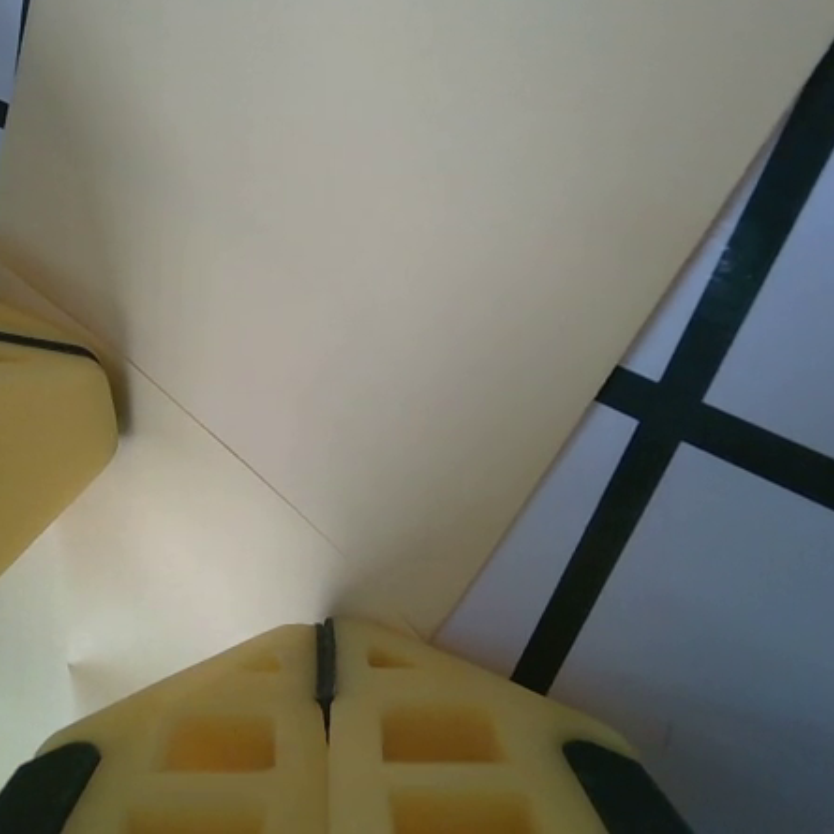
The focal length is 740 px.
**Give the fingertip-relative position of the creased pale-yellow paper sheet at pixel (364, 195), gripper frame.**
Should be 0.4 centimeters to the right, 5.5 centimeters up and 1.4 centimeters forward.

